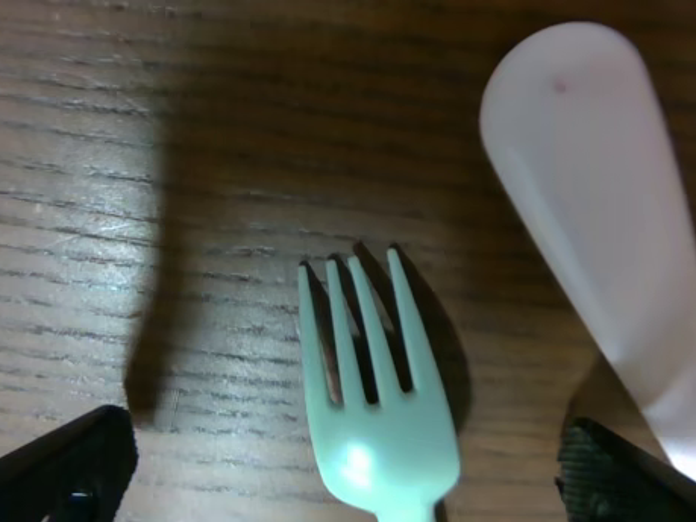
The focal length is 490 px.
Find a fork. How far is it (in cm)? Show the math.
Position in the image: (385, 446)
Edge pixels: (308, 415), (442, 392)
Apparent size = √((442 − 308)² + (415 − 392)²) = 136 px
Actual size ≈ 2.4 cm
Depth = focal length × actual size ÷ apparent size = 490 × 2.4 ÷ 136 = 8.6 cm
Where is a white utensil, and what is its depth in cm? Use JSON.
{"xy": [575, 134], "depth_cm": 7.2}
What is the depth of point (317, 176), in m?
0.077
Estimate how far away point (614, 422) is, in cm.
9.6
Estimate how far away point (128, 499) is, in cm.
11.2
